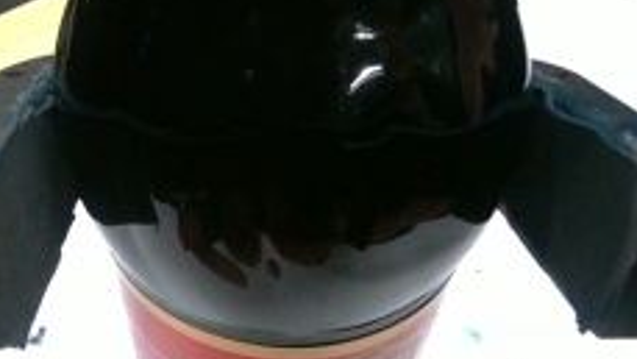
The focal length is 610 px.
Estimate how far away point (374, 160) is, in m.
0.070
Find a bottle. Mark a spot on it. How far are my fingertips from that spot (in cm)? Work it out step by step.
Where the fingertips would meet: at (277, 110), depth: about 10.8 cm
Bottle: at (293, 59), depth: about 6.5 cm
Ahead = object depth - fingertip depth = 6.5 - 10.8 = -4.3 cm
Right of the fingertips: about 0.0 cm
Down from the fingertips: about -0.4 cm
Distance = sqrt(ahead^2 + right^2 + down^2) = sqrt((-4.3)^2 + 0.0^2 + (-0.4)^2) = 4.3 cm
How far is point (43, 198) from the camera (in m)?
0.089
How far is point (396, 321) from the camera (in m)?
0.091
